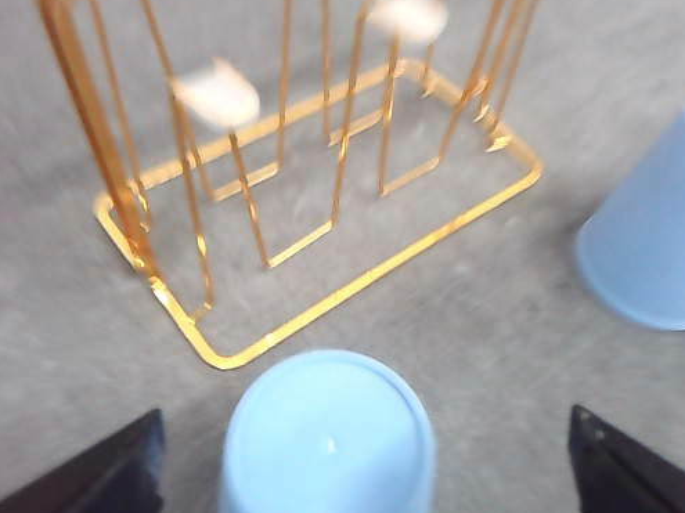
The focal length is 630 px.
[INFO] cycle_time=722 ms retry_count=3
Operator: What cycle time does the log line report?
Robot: 722 ms
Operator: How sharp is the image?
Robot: It is rather soft and blurry overall.
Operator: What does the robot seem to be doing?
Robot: Possibly picking up a blue cup
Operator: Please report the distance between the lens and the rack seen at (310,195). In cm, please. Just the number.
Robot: 36.4
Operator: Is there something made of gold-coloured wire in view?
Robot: Yes, there is.
